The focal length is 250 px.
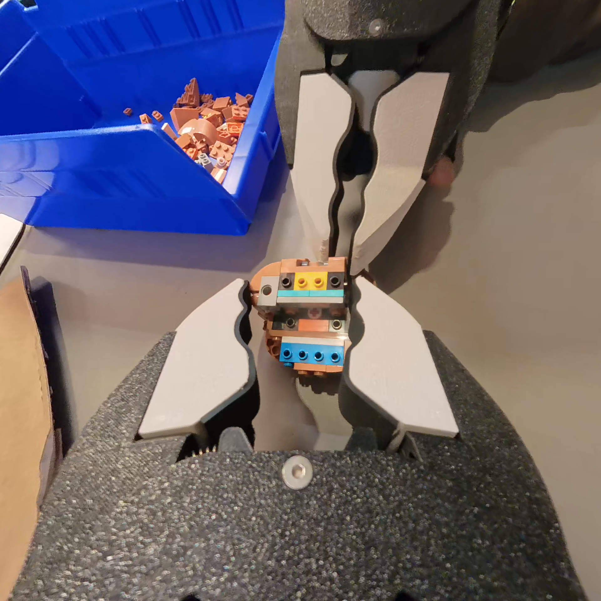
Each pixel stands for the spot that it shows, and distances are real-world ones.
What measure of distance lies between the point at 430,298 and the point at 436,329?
20 mm

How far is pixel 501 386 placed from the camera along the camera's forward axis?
0.447ft

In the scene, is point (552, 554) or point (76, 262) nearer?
point (552, 554)

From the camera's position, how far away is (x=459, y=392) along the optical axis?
6.9 cm

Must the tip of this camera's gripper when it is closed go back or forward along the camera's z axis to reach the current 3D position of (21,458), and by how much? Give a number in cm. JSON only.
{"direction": "forward", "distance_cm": 3.2}

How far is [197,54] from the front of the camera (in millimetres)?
258

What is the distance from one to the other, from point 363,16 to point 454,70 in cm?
4.4

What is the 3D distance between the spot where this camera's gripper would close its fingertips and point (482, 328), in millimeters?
111

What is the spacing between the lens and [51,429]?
0.162 m

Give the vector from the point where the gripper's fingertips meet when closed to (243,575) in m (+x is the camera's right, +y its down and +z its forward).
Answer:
(-0.008, 0.051, -0.106)

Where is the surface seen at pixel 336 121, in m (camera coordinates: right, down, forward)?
(0.017, -0.086, 0.121)

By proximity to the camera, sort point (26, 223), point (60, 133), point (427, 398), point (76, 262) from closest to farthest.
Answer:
point (427, 398) < point (60, 133) < point (76, 262) < point (26, 223)

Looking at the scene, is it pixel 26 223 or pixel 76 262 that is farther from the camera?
pixel 26 223

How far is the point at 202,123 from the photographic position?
0.811ft

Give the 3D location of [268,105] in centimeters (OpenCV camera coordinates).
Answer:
(-2.4, -14.6, 18.9)

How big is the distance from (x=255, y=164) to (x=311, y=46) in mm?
74

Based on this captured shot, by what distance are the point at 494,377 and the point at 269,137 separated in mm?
219

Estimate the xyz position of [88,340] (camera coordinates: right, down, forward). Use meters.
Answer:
(-0.173, 0.033, 0.206)

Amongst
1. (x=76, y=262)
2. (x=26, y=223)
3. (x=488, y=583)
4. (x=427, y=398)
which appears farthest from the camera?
(x=26, y=223)

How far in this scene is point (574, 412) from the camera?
0.126 m

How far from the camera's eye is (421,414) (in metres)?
0.064

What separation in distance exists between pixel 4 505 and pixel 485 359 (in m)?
0.318

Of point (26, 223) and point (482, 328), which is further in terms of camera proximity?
point (26, 223)

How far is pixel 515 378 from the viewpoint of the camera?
0.136 meters

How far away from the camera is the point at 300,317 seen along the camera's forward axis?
0.133 m

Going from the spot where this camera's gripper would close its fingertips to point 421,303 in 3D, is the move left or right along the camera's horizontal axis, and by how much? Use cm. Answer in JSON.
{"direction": "right", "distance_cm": 7.8}

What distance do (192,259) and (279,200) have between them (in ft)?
0.294
